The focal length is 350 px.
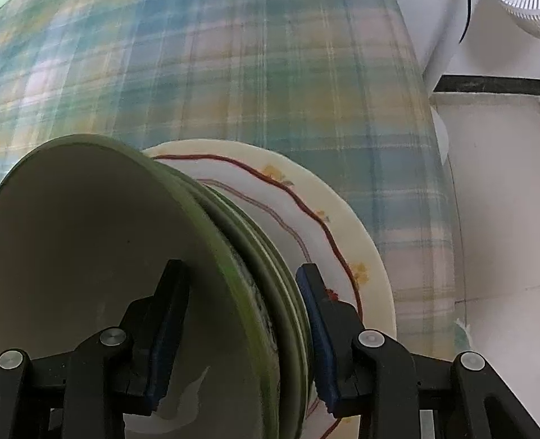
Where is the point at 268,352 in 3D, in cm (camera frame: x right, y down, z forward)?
(0.0, 2.8, 6.9)

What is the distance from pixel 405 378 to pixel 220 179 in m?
0.122

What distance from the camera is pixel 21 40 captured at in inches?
11.68

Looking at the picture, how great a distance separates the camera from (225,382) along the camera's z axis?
113 millimetres

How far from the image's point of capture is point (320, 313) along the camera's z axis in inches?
3.68

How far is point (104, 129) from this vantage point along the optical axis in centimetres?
24.1

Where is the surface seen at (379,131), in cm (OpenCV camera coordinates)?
(7.1, -5.5, 20.9)

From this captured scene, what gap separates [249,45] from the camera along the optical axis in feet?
0.781

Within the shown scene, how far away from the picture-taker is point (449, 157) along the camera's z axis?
912mm

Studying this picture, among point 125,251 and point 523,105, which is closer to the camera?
point 125,251

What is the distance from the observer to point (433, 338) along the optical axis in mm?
178

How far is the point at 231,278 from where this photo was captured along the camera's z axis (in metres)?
0.070

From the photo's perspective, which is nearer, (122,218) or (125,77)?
(122,218)

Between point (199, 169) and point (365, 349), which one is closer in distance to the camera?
point (365, 349)

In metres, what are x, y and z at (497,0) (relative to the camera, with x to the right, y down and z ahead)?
(0.352, -0.310, 0.357)

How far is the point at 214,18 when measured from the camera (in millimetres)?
250

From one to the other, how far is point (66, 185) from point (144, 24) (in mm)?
233

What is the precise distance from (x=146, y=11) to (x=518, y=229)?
1.054m

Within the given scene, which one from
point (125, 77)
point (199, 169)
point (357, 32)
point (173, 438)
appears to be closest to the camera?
point (173, 438)

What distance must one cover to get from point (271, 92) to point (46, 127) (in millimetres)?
201

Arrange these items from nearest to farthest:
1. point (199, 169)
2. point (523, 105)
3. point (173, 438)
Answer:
1. point (173, 438)
2. point (199, 169)
3. point (523, 105)

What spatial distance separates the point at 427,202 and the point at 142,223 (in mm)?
162

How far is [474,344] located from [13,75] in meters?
1.124
